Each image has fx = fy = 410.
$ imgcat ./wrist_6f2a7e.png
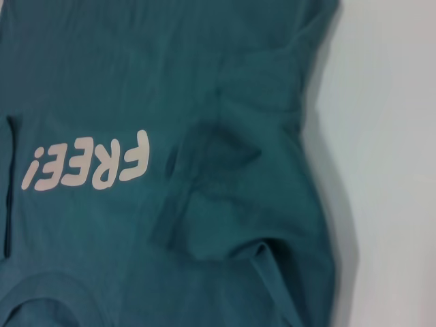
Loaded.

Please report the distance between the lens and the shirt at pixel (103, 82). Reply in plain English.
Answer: That's 0.462 m.
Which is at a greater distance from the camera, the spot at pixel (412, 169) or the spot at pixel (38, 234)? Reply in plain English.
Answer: The spot at pixel (38, 234), it's more distant.
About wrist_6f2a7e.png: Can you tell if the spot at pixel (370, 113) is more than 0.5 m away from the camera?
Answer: nope
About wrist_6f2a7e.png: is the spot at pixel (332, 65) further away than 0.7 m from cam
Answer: nope
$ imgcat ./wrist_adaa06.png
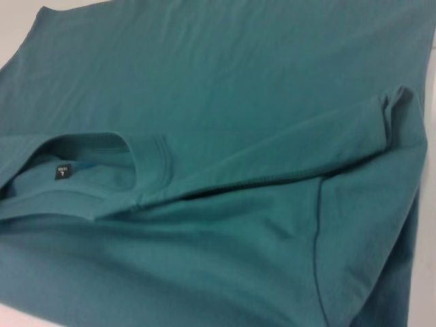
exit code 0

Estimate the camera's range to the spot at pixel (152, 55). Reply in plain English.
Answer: Looks like 0.449 m.
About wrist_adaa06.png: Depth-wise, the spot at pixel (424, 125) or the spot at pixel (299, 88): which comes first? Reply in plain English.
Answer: The spot at pixel (424, 125), I think.
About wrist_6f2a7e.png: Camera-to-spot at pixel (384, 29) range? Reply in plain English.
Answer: I'd estimate 0.310 m.
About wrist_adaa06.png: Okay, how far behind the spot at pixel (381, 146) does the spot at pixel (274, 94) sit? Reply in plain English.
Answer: That's about 0.080 m.
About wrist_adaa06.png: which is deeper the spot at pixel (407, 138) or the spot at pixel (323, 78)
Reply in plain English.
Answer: The spot at pixel (323, 78) is farther.
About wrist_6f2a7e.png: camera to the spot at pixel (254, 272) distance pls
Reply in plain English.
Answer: It's 0.289 m away.
